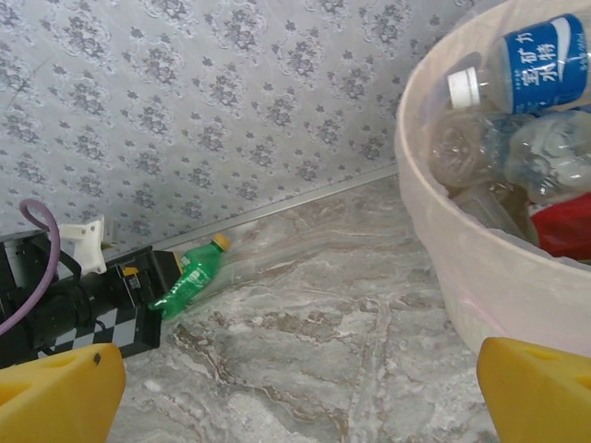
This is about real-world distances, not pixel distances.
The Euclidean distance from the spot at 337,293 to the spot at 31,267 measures 371 mm.
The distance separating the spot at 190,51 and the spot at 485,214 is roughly 392 mm.
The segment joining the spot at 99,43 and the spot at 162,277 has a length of 300 mm.
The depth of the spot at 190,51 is 454 mm.
